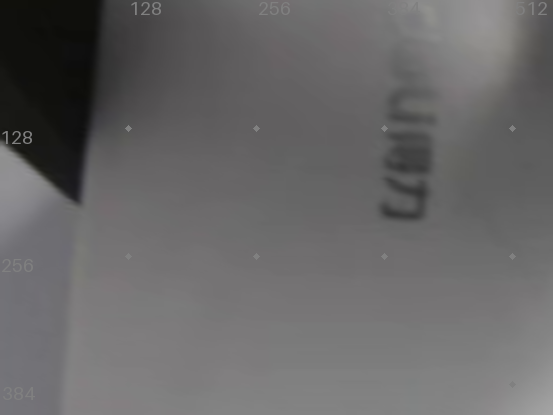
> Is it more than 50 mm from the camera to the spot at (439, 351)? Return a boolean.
True
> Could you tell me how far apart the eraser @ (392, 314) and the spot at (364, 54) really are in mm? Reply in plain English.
Just about 26 mm.
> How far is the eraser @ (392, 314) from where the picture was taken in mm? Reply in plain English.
Looks like 97 mm.
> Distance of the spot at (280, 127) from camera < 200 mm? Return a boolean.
True
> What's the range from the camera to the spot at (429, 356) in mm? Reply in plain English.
It's roughly 96 mm from the lens.
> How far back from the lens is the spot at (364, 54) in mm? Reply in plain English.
I'd say 106 mm.
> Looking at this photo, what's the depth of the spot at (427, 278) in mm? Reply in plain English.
Somewhere near 98 mm.
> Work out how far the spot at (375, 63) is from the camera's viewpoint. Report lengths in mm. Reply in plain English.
About 105 mm.
